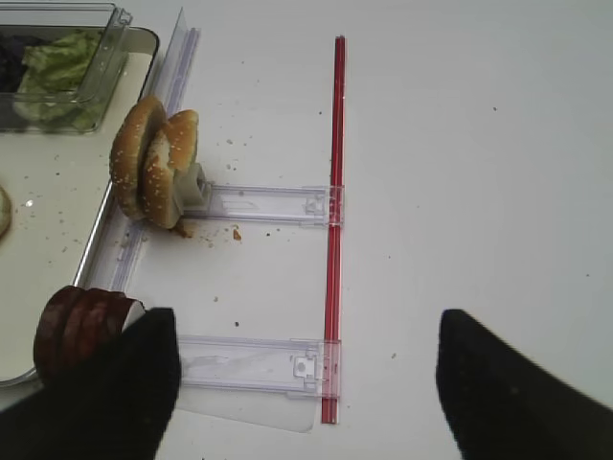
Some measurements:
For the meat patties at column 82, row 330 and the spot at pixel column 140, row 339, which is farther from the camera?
the meat patties at column 82, row 330

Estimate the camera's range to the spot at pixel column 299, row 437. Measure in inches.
~11.9 inches

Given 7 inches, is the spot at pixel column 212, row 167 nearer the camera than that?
no

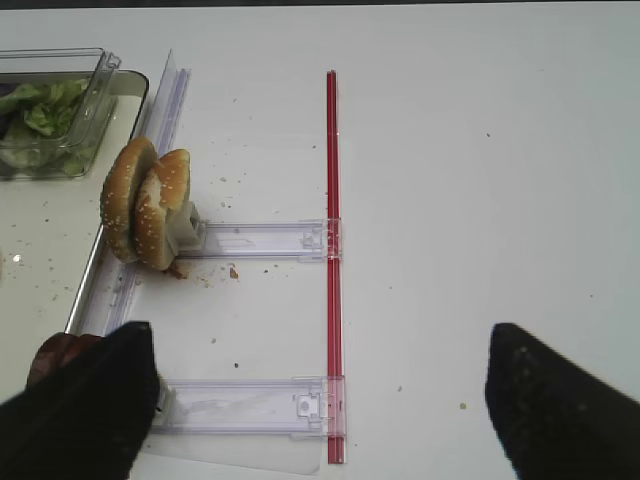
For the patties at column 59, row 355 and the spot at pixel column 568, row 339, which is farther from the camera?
the spot at pixel column 568, row 339

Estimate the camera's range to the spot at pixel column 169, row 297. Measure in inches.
~14.9 inches

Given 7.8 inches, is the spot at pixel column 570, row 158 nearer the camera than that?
no

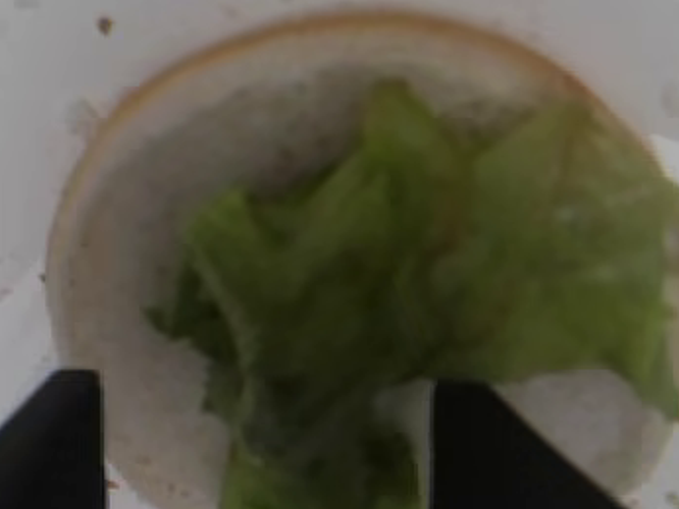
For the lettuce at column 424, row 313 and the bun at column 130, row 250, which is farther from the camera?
the bun

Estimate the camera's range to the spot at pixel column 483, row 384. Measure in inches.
~4.6 inches

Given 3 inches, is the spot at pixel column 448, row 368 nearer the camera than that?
no

